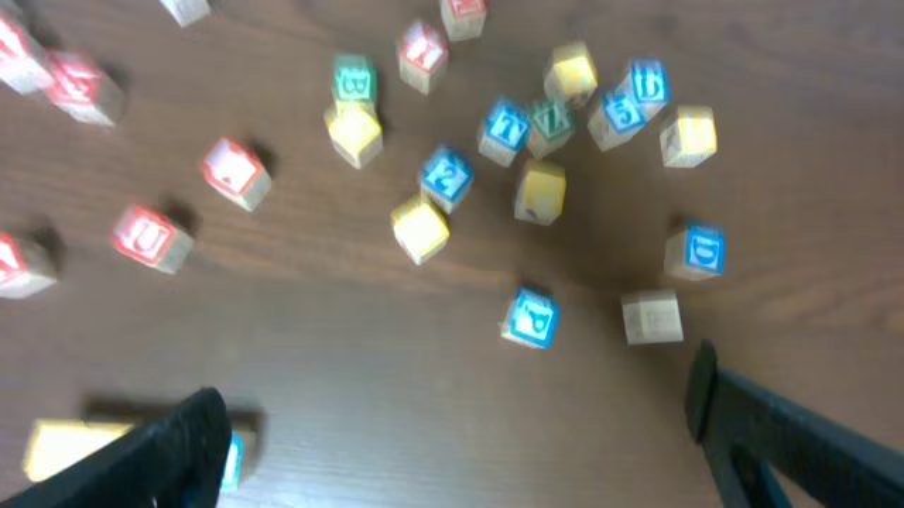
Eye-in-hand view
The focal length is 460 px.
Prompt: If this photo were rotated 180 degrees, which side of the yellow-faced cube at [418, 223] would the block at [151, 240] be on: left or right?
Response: Right.

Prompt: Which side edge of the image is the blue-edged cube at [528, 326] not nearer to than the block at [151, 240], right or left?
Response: Left.

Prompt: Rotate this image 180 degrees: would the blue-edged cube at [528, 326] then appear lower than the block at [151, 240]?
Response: No.

